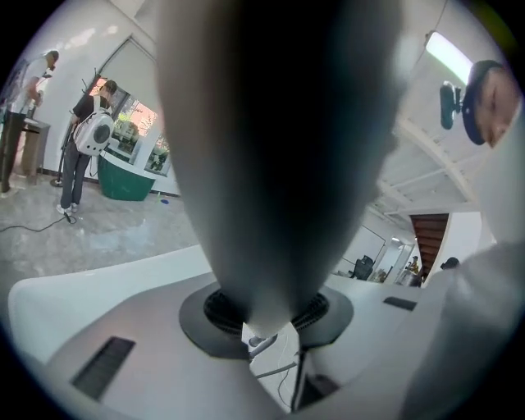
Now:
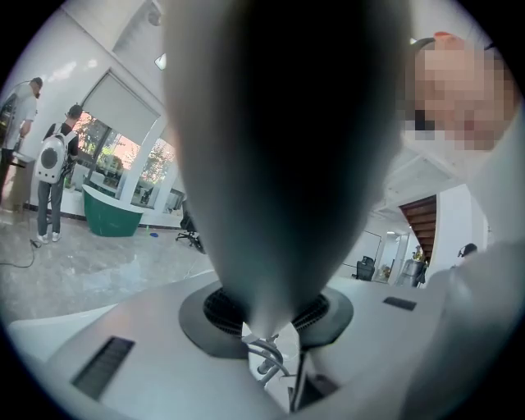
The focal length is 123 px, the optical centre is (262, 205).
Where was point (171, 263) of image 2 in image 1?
[178, 230]
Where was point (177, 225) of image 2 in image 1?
hidden
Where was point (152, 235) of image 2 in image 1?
[162, 202]
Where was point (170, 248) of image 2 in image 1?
[179, 215]
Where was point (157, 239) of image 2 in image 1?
[168, 205]
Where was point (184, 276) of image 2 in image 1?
[189, 243]
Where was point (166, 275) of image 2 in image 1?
[172, 240]
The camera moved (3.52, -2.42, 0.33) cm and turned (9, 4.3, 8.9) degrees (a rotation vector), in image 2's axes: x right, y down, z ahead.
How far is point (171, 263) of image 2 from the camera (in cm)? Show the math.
Match in image 1: (178, 230)
Lens distortion: too large to triangulate
Estimated depth ≈ 169.4 cm
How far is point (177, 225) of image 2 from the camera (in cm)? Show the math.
Match in image 1: hidden, so can't triangulate
Estimated depth ≈ 333.1 cm
